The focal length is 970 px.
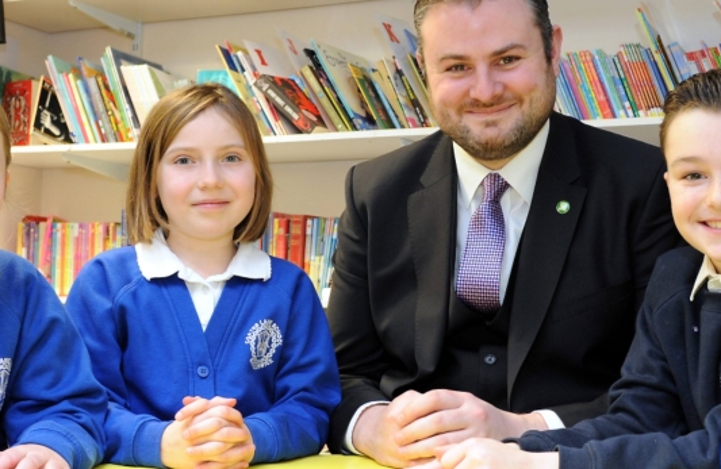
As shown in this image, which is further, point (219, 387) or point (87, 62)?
point (87, 62)

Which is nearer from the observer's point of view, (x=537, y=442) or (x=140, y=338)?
(x=537, y=442)

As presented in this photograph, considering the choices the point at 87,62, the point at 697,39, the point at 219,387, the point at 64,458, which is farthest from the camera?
the point at 87,62

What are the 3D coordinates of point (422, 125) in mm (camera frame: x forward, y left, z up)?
(2703, -175, 307)

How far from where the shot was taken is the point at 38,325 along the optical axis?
1.44 m

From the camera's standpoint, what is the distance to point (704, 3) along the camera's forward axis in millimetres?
2663

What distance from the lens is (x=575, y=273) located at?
168cm

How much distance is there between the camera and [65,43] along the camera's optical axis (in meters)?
3.67

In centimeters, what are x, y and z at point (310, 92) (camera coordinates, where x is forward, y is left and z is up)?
(281, 14, 41)

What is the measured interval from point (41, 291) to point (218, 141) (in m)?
0.42

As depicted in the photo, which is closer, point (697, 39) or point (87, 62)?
point (697, 39)

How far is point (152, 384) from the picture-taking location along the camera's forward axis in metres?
1.60

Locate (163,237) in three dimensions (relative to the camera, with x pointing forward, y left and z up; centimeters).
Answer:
(176, 35, 0)

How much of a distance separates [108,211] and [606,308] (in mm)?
2297

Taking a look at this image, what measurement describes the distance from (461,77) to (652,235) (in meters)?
0.46

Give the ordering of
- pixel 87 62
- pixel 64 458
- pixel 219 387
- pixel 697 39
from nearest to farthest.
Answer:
1. pixel 64 458
2. pixel 219 387
3. pixel 697 39
4. pixel 87 62

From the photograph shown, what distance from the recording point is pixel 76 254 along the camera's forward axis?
130 inches

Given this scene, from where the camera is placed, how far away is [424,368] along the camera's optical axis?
5.62 ft

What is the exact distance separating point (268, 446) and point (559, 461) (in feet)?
1.56

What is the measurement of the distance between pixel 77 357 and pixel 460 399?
1.86 ft

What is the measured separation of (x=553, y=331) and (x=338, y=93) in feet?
4.34

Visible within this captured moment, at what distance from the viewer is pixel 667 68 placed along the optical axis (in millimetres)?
2457

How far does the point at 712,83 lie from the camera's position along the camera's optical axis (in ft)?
4.73
